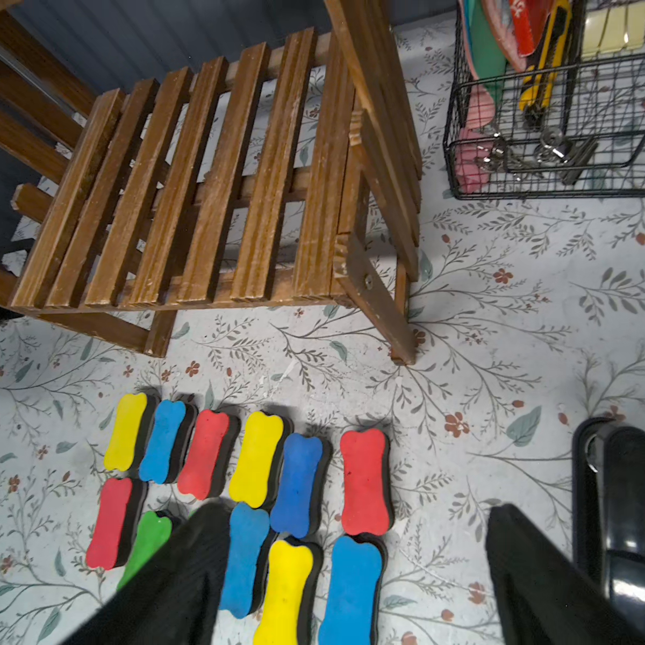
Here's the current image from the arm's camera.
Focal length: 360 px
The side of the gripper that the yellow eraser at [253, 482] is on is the left.
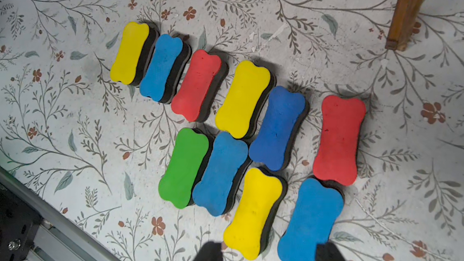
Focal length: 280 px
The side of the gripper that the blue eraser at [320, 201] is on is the right.
